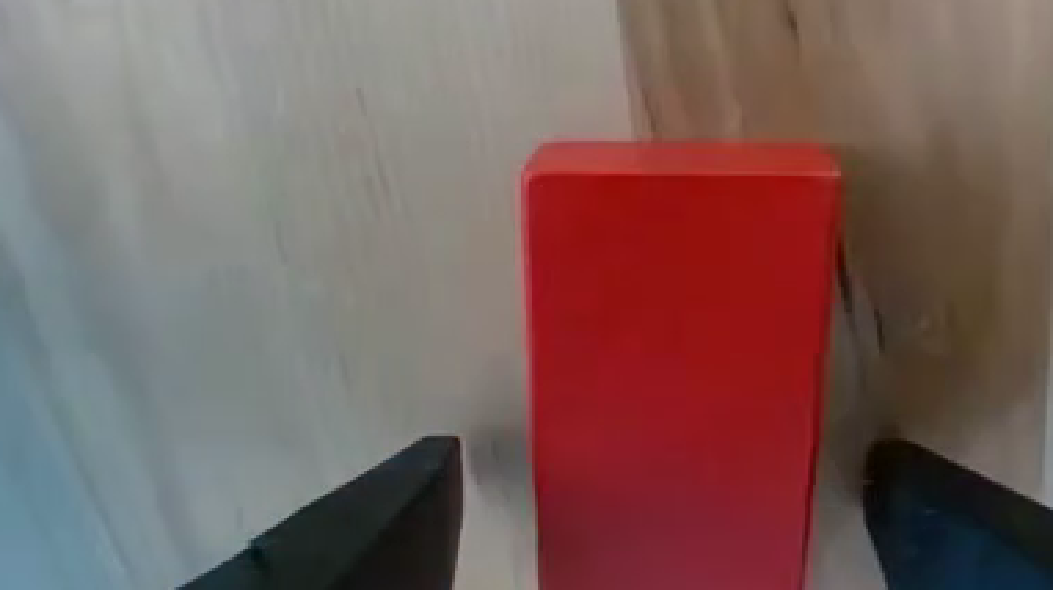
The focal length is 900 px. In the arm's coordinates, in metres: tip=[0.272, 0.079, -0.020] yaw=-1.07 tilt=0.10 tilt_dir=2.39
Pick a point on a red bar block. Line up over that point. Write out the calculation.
Red bar block: pixel (682, 232)
Going straight down, the gripper lands at: (686, 484)
Error right in the picture ≈ -0.001 m
Error up in the picture ≈ 0.037 m
Picture right, in the arm's axes = (cos(yaw), sin(yaw)) = (cos(-1.07), sin(-1.07)) = (0.480, -0.877)
Picture up, in the arm's axes = (-sin(yaw), cos(yaw)) = (0.877, 0.480)
Move = error right × picture right + error up × picture up = -0.001 × (0.480, -0.877) + 0.037 × (0.877, 0.480) = (0.032, 0.019) m
Target = tip + move = (0.272, 0.079) + (0.032, 0.019) = (0.304, 0.098) m
Distance to move = √(0.032² + 0.019²) = 0.037 m
Lined up before moving (within 0.02 m)? 0.037 ≥ 0.02, so no
